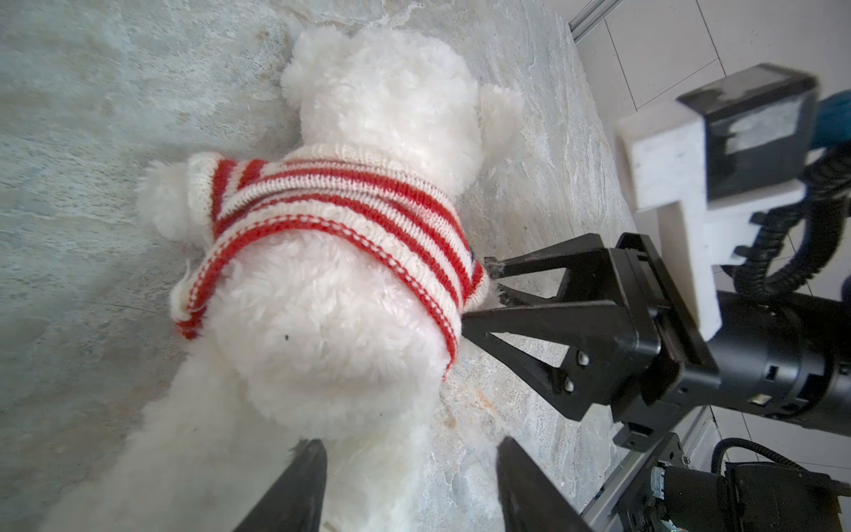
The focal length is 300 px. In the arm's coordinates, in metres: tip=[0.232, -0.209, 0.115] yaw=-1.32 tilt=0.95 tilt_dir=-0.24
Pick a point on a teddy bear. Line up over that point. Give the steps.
Teddy bear: pixel (332, 287)
Going straight down, the gripper lands at: (308, 427)
Gap right in the picture ~ -0.024 m (measured in the arm's xy plane; from this camera angle, the point appears right of the landing spot)
Gap up in the picture ~ 0.051 m
Picture right, in the arm's axes = (cos(yaw), sin(yaw)) = (cos(-1.32), sin(-1.32)) = (0.248, -0.969)
Picture up, in the arm's axes = (-sin(yaw), cos(yaw)) = (0.969, 0.248)
Move = gap right * picture right + gap up * picture up = -0.024 * (0.248, -0.969) + 0.051 * (0.969, 0.248) = (0.043, 0.036) m
Target = tip + move = (0.232, -0.209) + (0.043, 0.036) = (0.275, -0.173) m
Length of the move = sqrt(0.043**2 + 0.036**2) = 0.056 m
Lined up before moving (within 0.02 m)? 0.056 >= 0.02, so no
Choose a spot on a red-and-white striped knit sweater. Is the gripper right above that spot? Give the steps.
Red-and-white striped knit sweater: pixel (335, 189)
Going straight down, the gripper lands at: (308, 427)
Gap right in the picture ~ -0.026 m (measured in the arm's xy plane; from this camera angle, the point appears right of the landing spot)
Gap up in the picture ~ 0.090 m
Picture right, in the arm's axes = (cos(yaw), sin(yaw)) = (cos(-1.32), sin(-1.32)) = (0.248, -0.969)
Picture up, in the arm's axes = (-sin(yaw), cos(yaw)) = (0.969, 0.248)
Move = gap right * picture right + gap up * picture up = -0.026 * (0.248, -0.969) + 0.090 * (0.969, 0.248) = (0.081, 0.048) m
Target = tip + move = (0.232, -0.209) + (0.081, 0.048) = (0.313, -0.161) m
Length of the move = sqrt(0.081**2 + 0.048**2) = 0.094 m
Lined up (within 0.02 m)? 0.094 >= 0.02, so no
